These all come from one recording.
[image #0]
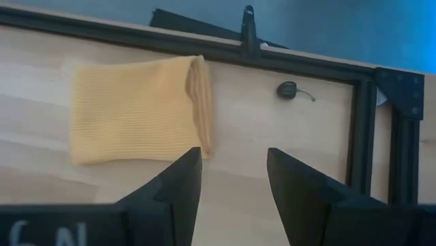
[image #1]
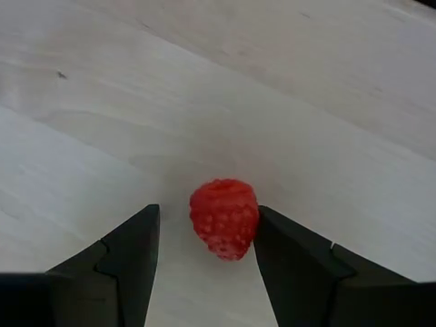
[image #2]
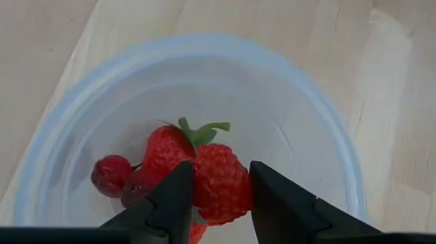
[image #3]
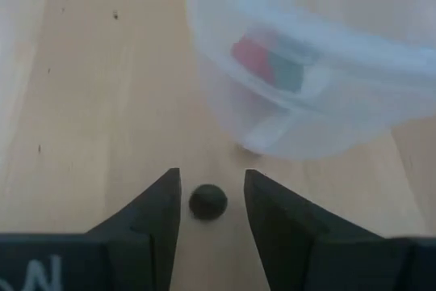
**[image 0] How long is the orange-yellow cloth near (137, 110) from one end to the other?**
18.0 centimetres

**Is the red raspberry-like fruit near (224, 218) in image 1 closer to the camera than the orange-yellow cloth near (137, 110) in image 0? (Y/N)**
Y

